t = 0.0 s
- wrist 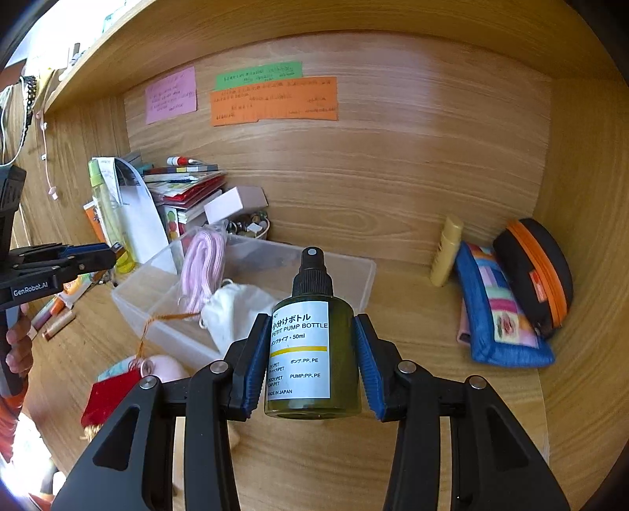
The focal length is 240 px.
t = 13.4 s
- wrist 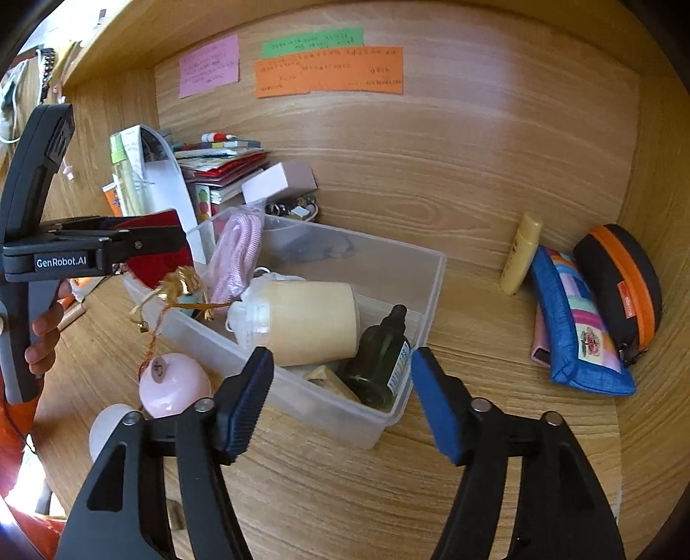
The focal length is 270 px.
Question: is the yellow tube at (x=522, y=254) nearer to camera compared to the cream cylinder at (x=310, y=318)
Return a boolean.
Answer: False

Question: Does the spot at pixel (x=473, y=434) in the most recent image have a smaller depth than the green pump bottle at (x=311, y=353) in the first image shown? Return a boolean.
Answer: True

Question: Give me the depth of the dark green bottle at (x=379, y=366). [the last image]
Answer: About 17.2 cm.

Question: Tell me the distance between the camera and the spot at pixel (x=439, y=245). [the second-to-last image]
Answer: About 30.1 cm.

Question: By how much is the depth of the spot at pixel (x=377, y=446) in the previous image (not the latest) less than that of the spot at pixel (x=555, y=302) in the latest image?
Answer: 3.5 cm.

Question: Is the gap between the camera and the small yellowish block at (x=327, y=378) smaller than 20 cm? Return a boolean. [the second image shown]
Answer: True

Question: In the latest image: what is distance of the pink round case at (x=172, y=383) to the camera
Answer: About 15.5 cm.

